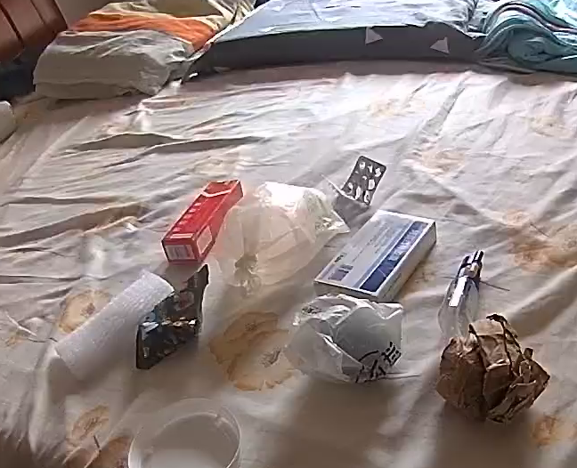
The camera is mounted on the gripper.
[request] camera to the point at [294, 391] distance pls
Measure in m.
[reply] 0.427
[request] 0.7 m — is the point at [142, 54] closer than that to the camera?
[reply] nope
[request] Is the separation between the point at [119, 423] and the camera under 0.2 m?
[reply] nope
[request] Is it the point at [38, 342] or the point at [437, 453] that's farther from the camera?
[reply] point at [38, 342]
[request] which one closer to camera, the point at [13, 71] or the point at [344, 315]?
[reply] point at [344, 315]
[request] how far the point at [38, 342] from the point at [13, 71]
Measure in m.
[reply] 1.410
